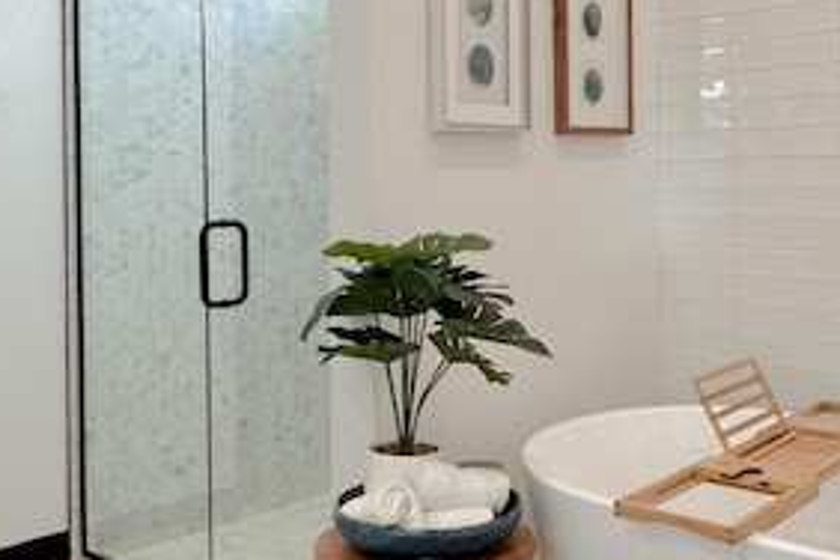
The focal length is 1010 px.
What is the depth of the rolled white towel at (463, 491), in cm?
182.3
